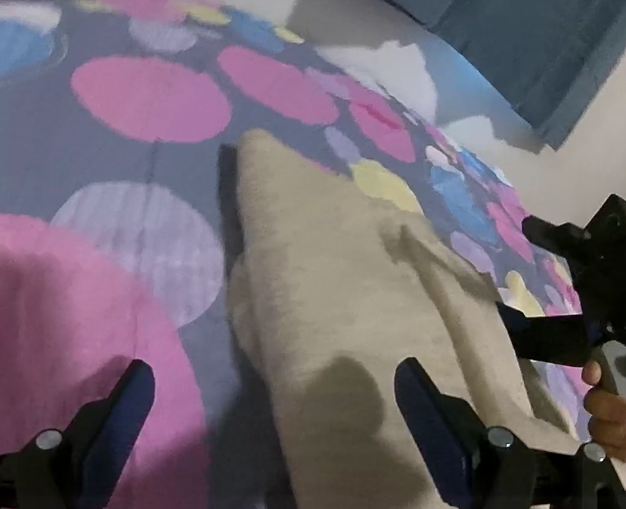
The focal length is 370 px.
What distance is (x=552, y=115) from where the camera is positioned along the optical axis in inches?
30.85

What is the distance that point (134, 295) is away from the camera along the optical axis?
13.1 cm

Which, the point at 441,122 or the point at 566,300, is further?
the point at 441,122

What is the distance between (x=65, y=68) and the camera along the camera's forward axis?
196 mm

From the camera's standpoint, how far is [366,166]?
0.353 meters

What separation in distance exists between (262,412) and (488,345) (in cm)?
13.6

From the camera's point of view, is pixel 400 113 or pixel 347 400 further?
pixel 400 113

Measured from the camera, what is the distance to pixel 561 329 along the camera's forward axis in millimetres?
219

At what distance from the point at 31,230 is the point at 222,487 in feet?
0.413

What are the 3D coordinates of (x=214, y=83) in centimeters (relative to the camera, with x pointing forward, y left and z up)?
(29.2, 8.5, 15.5)

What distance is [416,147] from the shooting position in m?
0.503

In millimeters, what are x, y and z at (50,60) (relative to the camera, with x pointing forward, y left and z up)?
(193, 193, 152)

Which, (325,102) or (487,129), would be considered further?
(487,129)

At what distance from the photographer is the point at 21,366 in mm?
86

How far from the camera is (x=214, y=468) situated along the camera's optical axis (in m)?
0.105

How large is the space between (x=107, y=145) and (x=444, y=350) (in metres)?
0.212

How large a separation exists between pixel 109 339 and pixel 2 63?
0.761 feet
